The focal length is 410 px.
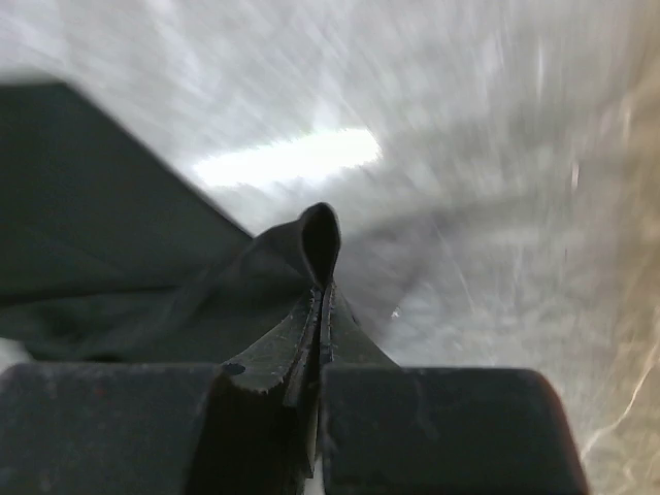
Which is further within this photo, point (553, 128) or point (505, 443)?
point (553, 128)

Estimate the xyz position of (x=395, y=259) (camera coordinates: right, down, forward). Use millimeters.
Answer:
(38, 9, 271)

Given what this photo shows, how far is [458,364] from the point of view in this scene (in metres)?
0.270

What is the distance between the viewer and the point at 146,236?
311 mm

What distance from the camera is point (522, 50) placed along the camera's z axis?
22.6 cm

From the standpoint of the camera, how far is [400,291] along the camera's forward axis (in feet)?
0.897

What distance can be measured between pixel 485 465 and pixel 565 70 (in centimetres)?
25.1

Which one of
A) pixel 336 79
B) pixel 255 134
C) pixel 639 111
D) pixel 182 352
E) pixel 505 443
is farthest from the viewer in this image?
pixel 182 352

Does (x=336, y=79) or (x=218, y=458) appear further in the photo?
(x=336, y=79)

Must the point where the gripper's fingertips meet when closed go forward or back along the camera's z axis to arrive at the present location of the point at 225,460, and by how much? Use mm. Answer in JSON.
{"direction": "back", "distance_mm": 111}

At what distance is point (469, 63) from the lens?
0.235 metres

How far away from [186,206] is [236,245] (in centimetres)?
5.3

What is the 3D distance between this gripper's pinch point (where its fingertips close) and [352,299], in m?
0.138

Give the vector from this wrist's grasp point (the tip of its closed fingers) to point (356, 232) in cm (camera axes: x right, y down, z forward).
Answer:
(1.7, -2.7, 12.6)

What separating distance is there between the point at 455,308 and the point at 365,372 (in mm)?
244

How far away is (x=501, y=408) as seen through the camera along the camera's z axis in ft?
0.103

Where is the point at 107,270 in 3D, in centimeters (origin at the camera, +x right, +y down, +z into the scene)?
(-18.1, 2.0, 31.6)

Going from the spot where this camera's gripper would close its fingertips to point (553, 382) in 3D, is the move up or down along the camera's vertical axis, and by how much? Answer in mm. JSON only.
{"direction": "down", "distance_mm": 68}

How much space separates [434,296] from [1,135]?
36.9cm

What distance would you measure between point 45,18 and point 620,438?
0.514m

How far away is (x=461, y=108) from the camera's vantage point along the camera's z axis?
241 millimetres

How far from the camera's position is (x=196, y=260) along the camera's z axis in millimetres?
308

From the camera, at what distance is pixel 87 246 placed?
1.042 ft

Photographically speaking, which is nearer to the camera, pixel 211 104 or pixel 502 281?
pixel 502 281

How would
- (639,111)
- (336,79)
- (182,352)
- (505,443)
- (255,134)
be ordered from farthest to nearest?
(182,352)
(255,134)
(336,79)
(639,111)
(505,443)

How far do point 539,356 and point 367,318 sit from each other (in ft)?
0.369

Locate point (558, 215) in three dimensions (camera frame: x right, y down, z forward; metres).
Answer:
(0.129, -0.018, 0.236)
